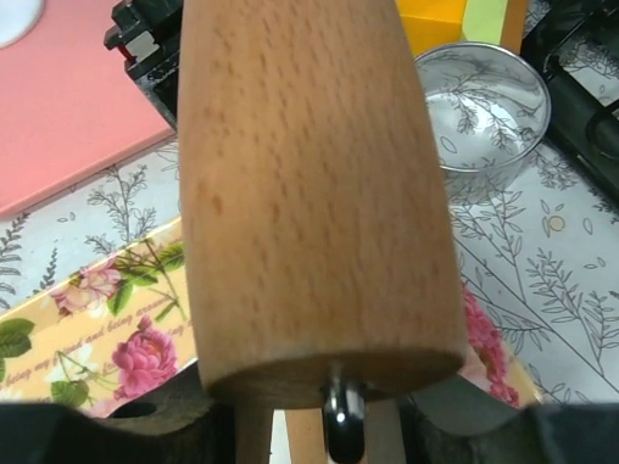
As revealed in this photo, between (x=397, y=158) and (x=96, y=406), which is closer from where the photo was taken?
(x=397, y=158)

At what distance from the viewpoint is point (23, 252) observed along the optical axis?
0.27 m

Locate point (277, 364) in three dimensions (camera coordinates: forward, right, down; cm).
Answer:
(6.4, -0.4, 1.6)

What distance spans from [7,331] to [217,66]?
22.1cm

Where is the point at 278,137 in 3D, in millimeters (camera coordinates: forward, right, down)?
(70, -4, -13)

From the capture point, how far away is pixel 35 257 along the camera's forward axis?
26.9 centimetres

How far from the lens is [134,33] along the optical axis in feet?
0.58

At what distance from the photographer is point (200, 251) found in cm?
7.2

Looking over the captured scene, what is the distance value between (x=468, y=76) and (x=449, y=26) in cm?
2.7

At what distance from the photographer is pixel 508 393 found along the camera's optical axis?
21.3 cm

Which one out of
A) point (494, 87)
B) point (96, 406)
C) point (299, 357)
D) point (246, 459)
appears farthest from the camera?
point (494, 87)

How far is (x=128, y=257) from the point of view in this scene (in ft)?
0.82

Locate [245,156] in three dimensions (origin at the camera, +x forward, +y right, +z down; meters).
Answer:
(0.070, -0.008, -0.010)

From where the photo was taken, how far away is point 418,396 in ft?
0.26

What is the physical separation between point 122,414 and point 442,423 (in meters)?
0.04

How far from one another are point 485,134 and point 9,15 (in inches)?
11.40

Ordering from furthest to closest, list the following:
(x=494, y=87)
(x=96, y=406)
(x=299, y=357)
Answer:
1. (x=494, y=87)
2. (x=96, y=406)
3. (x=299, y=357)

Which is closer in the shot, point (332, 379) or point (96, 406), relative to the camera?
point (332, 379)

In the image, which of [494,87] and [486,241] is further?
[494,87]

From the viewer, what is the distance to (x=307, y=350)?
6.3 centimetres

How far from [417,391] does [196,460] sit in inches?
1.52

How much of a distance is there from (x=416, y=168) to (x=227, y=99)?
0.092 feet

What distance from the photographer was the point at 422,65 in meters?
0.25
